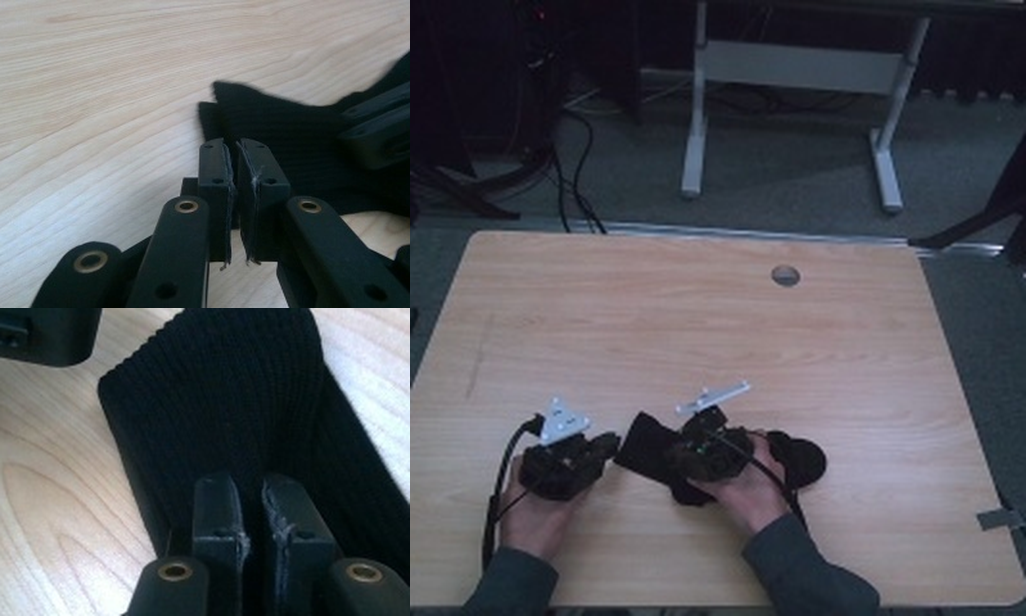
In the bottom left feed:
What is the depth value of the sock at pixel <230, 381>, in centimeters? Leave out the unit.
11.6

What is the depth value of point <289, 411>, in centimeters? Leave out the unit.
11.0

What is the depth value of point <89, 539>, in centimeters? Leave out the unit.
13.6

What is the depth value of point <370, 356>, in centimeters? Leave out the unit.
13.9

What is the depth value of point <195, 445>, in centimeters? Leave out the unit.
11.4

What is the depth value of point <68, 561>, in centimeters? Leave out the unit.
13.5

